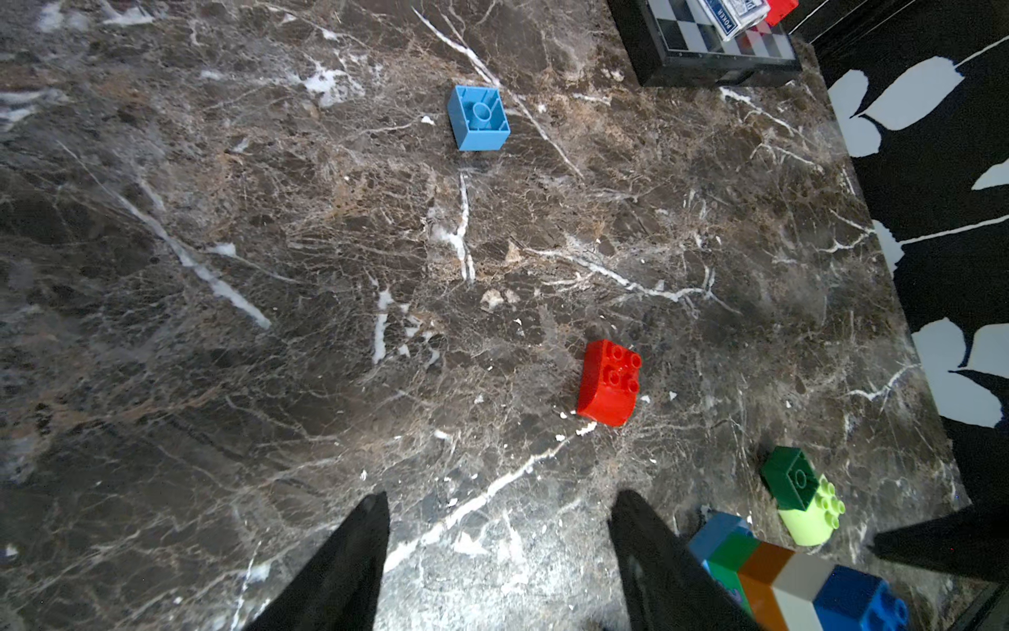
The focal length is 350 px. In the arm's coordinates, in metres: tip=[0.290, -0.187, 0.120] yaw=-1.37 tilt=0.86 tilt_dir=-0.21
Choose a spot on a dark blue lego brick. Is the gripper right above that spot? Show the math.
Dark blue lego brick: pixel (856, 603)
Going straight down, the gripper lands at: (411, 464)
Offset right in the image ≈ 0.198 m
Offset up in the image ≈ -0.059 m
Image right, in the arm's axes = (cos(yaw), sin(yaw)) = (cos(-1.37), sin(-1.37)) = (0.199, -0.980)
Image up, in the arm's axes = (-sin(yaw), cos(yaw)) = (0.980, 0.199)
Move = offset right * image right + offset up * image up = 0.198 * (0.199, -0.980) + (-0.059) * (0.980, 0.199) = (-0.018, -0.206) m
Target = tip + move = (0.290, -0.187) + (-0.018, -0.206) = (0.272, -0.393) m
Length of the move = sqrt((-0.018)^2 + (-0.206)^2) = 0.207 m
Lined up (within 0.02 m)? 0.207 >= 0.02, so no
